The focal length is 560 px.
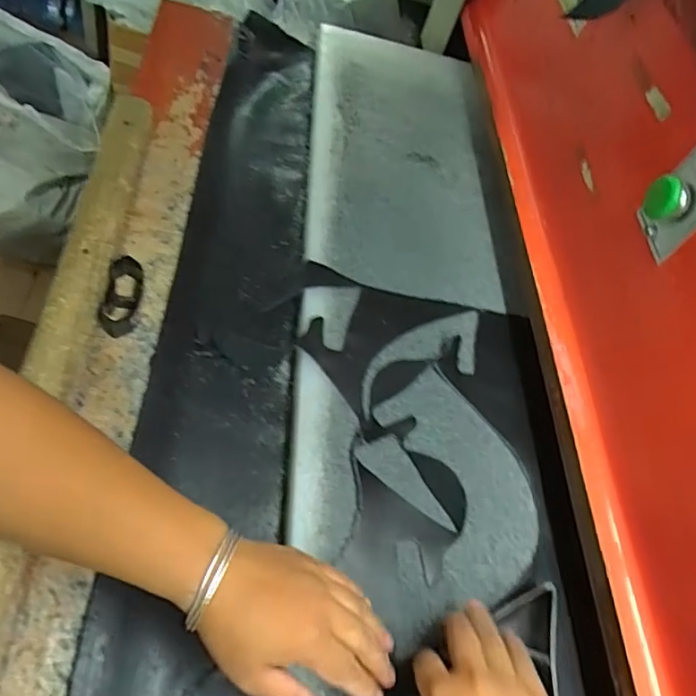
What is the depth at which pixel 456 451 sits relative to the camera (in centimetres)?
54.0

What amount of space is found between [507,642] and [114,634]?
0.280 meters

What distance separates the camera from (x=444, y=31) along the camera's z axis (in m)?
1.315

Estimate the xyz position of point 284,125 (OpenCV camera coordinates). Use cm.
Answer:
(-8.6, -30.0, 76.6)

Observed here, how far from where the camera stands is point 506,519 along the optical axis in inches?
20.52

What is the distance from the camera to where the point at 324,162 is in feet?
2.313

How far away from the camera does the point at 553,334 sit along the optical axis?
1.889 feet

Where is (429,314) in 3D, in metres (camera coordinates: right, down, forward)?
(0.091, -0.037, 0.629)

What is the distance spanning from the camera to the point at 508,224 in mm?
724

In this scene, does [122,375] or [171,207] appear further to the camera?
[171,207]

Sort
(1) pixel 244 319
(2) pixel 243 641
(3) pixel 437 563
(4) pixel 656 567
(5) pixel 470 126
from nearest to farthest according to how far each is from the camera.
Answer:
(2) pixel 243 641 < (4) pixel 656 567 < (3) pixel 437 563 < (1) pixel 244 319 < (5) pixel 470 126

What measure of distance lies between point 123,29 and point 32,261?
1.997 ft

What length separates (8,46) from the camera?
133.6 centimetres

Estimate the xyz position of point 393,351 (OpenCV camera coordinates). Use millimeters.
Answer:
(48, 4, 591)

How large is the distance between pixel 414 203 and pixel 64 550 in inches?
21.38

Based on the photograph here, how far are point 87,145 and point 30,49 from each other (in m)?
0.258

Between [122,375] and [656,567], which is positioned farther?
[122,375]

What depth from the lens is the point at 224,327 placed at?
1.874 ft

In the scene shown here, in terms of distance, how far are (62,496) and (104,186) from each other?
35.0 centimetres

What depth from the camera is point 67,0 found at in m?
1.338

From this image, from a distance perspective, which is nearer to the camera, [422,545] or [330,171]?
[422,545]

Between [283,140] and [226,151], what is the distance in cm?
8.1

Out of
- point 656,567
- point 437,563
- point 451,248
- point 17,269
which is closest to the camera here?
point 656,567
